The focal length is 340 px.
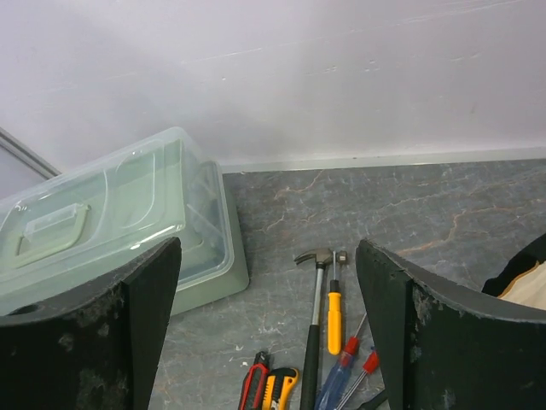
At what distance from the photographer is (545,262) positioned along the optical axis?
24.7 centimetres

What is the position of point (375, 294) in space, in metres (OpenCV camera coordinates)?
(0.038, 0.032, 0.123)

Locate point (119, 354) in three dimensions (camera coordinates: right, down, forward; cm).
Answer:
(-4.1, 4.0, 9.0)

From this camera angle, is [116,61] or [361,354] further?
[116,61]

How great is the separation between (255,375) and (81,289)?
42.2cm

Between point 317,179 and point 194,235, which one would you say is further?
point 317,179

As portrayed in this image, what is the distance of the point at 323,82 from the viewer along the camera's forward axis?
513 millimetres

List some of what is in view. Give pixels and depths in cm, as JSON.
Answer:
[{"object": "wall", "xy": [341, 69], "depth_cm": 49.0}, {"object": "hammer", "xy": [313, 325], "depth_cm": 47.1}]

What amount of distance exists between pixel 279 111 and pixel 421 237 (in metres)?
0.308

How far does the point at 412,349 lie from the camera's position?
0.302ft

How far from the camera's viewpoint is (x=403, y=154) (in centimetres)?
59.3

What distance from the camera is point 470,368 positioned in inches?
2.61

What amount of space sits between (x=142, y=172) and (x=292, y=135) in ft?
0.927

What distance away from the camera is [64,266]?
406 millimetres

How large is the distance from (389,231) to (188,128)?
42.2 centimetres

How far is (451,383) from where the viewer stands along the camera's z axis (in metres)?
0.074

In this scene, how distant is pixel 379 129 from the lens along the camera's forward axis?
56.8cm

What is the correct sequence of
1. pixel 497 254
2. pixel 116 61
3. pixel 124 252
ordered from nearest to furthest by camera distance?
1. pixel 124 252
2. pixel 497 254
3. pixel 116 61
